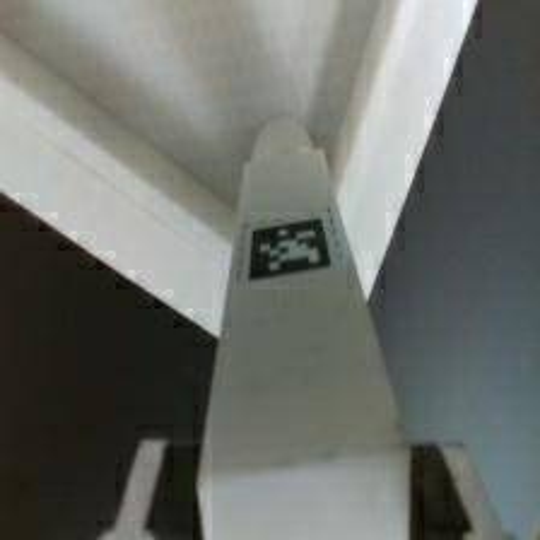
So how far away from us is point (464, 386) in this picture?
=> 0.219 m
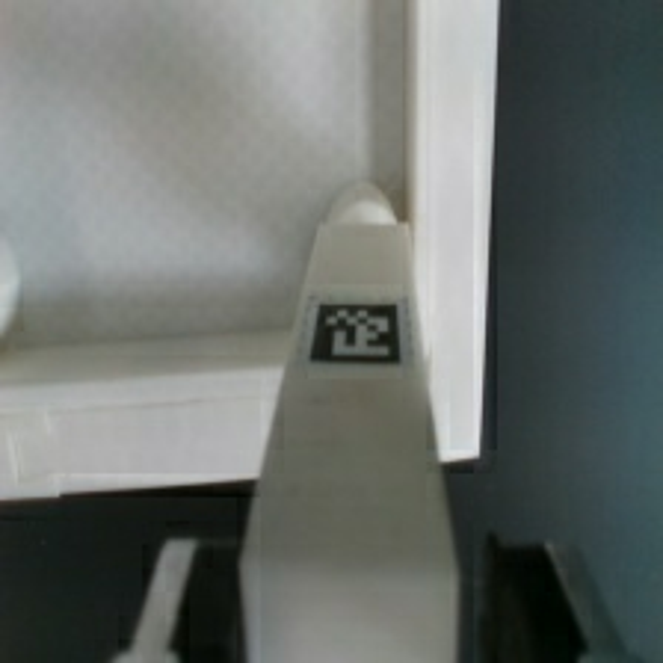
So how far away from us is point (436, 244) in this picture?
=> 0.176 m
